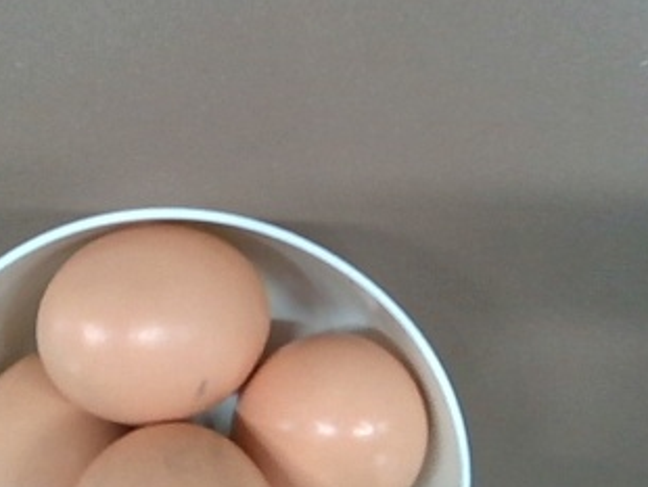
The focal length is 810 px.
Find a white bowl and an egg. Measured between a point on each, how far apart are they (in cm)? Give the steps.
White bowl: at (318, 293), depth: about 17.5 cm
Egg: at (151, 325), depth: about 15.1 cm
Gap across the image: about 3.4 cm
Depth gap = 17.5 - 15.1 = 2.4 cm
Total distance = sqrt(gap across the image^2 + depth gap^2) = sqrt(3.4^2 + 2.4^2) = 4.2 cm
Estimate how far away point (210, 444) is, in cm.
15.3
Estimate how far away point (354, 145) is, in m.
0.193
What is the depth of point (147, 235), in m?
0.157
